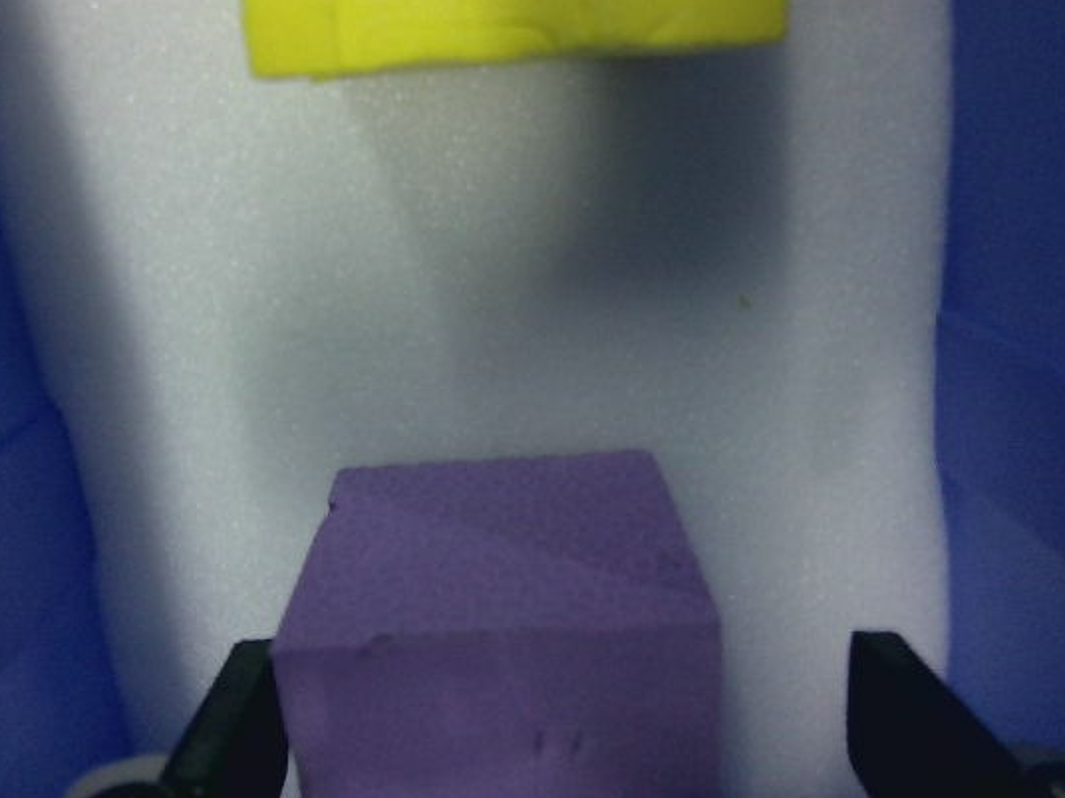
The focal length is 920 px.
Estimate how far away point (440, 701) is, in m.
0.129
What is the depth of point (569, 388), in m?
0.179
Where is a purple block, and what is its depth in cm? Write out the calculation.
Pixel: (497, 632)
Opposite edges: (281, 626), (718, 626)
Span in the image = 718 - 281 = 437 px
Physical span ≈ 6.2 cm
Distance from the camera = focal length * physical span / span in the image = 920 * 6.2 / 437 = 13.1 cm
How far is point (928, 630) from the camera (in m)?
0.191
